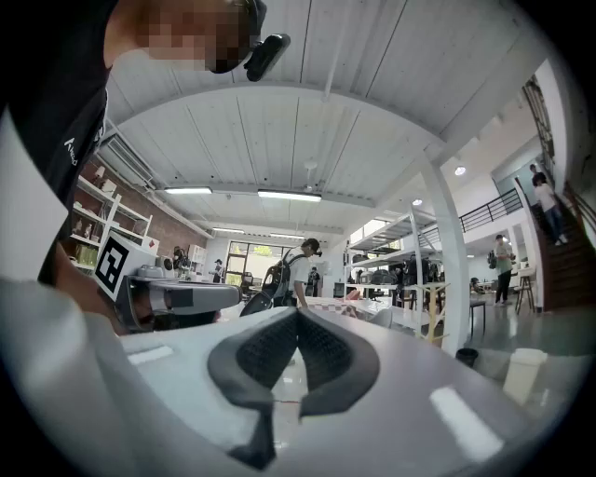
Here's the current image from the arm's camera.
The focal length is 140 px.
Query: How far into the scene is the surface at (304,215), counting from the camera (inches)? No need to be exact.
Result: 168 inches
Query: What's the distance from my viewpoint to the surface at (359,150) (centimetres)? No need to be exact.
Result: 190 centimetres
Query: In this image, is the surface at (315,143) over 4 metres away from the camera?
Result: No
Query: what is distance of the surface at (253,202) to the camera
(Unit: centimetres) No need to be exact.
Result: 368 centimetres
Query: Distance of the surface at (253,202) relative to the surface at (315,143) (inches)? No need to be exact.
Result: 93 inches
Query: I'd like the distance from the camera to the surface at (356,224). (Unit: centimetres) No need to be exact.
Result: 422 centimetres
